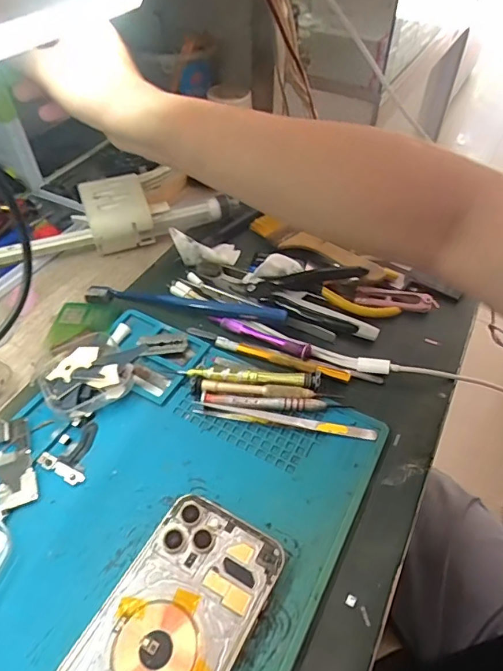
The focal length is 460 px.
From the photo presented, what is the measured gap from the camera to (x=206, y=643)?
24.7 cm

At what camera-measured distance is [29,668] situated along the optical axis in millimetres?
247

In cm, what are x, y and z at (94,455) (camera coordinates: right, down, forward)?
(-11.0, 8.4, 32.7)

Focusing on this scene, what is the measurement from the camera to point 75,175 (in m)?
0.568

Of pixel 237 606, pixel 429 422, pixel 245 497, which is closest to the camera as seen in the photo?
pixel 237 606

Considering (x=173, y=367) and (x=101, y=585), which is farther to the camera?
(x=173, y=367)

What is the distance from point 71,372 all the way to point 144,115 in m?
0.191

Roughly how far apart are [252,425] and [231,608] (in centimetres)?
12.1

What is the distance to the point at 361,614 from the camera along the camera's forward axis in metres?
0.261

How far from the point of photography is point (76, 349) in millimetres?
363

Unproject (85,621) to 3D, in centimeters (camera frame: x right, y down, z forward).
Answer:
(-9.3, 16.0, 26.0)

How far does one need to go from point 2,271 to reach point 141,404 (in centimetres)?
22.1

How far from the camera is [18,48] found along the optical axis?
346 mm

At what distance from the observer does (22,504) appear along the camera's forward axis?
302 mm

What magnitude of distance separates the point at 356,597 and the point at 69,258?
0.399 metres

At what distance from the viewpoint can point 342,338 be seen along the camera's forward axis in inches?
15.64

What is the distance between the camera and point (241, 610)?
0.842ft

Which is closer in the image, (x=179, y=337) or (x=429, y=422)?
(x=429, y=422)

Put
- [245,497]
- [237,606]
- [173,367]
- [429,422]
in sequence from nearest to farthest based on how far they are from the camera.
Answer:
1. [237,606]
2. [245,497]
3. [429,422]
4. [173,367]

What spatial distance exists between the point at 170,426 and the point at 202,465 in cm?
4.0

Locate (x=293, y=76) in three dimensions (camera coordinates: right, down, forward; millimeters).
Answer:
(45, -274, 486)

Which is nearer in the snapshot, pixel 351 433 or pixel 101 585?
pixel 101 585

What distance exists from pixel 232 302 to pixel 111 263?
14.2 cm
